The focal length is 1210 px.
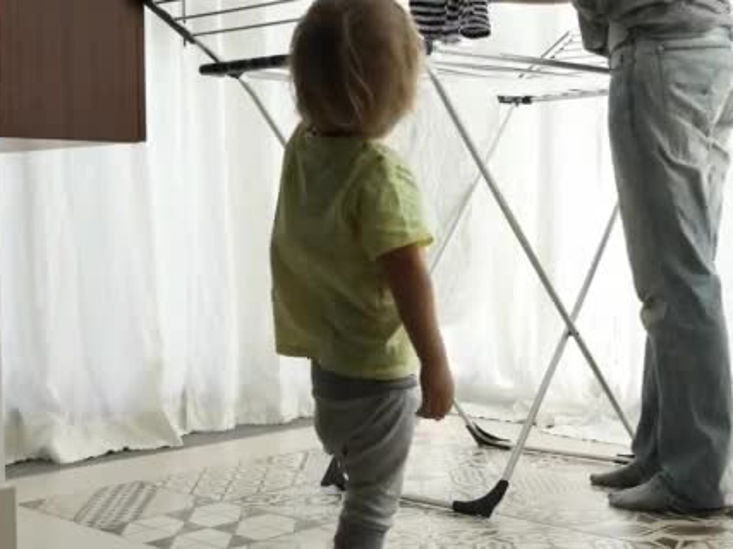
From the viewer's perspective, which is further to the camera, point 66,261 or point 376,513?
point 66,261

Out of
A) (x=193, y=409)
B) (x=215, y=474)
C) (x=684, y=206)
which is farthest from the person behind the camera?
(x=193, y=409)

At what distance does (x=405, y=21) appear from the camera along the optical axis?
1.27m

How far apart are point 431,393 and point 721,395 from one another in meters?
0.78

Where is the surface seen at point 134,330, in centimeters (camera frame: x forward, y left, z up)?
(262, 49, -12)

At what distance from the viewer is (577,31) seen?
2529mm

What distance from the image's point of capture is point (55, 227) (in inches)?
98.7

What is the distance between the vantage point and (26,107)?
5.20 ft

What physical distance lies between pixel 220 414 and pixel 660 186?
1273mm

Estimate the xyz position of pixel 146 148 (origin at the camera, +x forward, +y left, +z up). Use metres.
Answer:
(2.65, 0.47, 0.27)

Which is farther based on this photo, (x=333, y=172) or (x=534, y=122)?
(x=534, y=122)

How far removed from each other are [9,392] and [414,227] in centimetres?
145

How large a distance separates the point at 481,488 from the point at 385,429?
2.93 ft

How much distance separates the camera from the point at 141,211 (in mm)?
2630

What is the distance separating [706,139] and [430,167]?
792 millimetres

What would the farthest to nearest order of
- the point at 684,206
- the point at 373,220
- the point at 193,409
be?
1. the point at 193,409
2. the point at 684,206
3. the point at 373,220

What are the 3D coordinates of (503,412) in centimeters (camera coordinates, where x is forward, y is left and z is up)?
(300, -34, -34)

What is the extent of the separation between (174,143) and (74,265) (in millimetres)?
373

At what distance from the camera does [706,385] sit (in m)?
1.85

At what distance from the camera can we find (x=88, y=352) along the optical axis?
2.56m

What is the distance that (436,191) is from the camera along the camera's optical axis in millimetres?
2562

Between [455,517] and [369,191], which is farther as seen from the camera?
[455,517]

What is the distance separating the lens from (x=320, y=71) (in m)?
1.25
